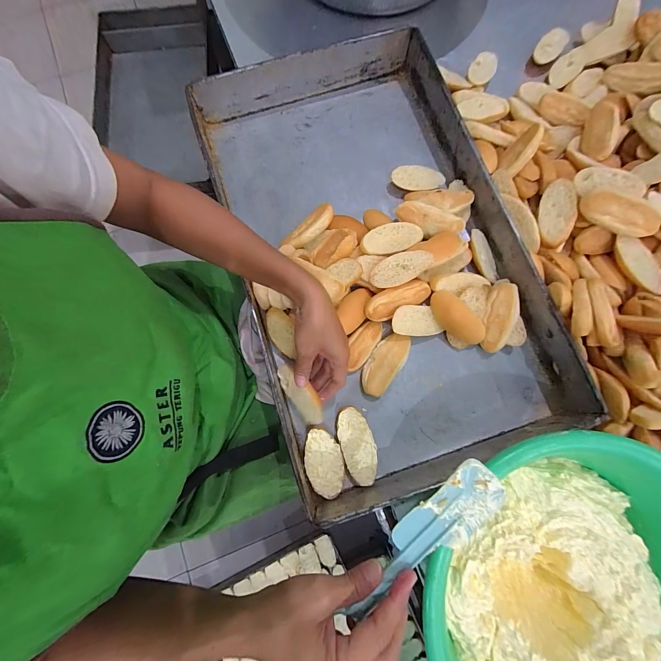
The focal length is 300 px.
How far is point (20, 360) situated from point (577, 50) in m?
0.82

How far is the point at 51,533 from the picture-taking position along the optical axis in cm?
14.6

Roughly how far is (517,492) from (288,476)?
0.912 ft

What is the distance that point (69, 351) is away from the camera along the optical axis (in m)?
0.15

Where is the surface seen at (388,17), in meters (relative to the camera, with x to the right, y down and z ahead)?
(0.105, -0.564, 0.533)

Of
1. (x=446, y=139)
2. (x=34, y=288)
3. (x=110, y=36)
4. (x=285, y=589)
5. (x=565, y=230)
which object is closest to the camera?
(x=34, y=288)

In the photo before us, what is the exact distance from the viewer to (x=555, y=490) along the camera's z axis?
0.31 m

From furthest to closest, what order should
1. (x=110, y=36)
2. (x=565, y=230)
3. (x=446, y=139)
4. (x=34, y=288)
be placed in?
(x=110, y=36), (x=446, y=139), (x=565, y=230), (x=34, y=288)

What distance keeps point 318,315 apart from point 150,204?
0.19 meters

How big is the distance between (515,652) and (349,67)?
2.499 feet

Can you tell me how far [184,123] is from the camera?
36.19 inches

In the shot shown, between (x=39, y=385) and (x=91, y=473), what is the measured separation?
0.204 ft

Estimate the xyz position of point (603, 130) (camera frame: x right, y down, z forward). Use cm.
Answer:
(39.3, -28.8, 42.5)

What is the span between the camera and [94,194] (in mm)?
219

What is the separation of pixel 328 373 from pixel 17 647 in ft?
0.96

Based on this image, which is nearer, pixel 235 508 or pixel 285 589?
pixel 285 589

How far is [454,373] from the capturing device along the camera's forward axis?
41.2 cm

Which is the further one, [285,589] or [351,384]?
[351,384]

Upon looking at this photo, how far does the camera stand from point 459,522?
0.22 meters

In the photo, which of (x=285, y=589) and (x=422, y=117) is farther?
(x=422, y=117)

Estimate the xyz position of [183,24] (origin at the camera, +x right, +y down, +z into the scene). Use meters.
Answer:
(-0.516, -1.072, 1.033)

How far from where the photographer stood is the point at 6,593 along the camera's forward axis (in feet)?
0.42

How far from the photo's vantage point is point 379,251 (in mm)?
414
